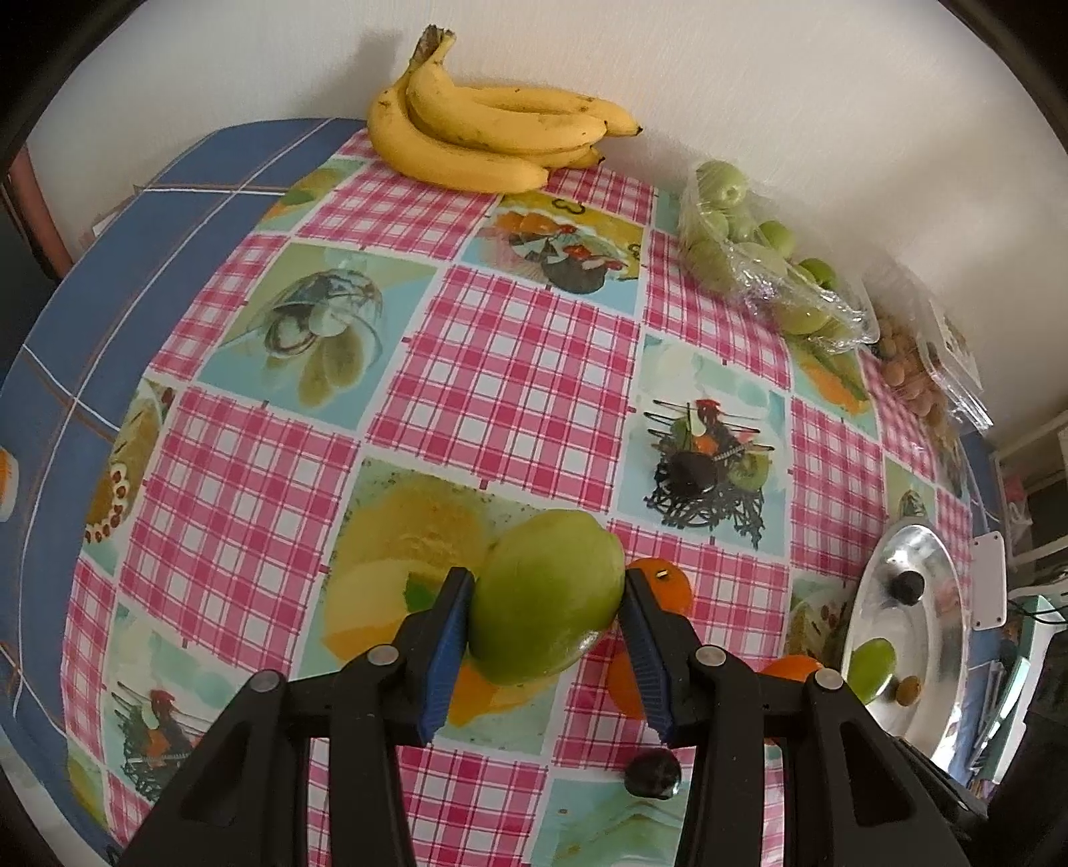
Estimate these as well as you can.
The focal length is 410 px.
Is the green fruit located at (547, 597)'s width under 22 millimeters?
No

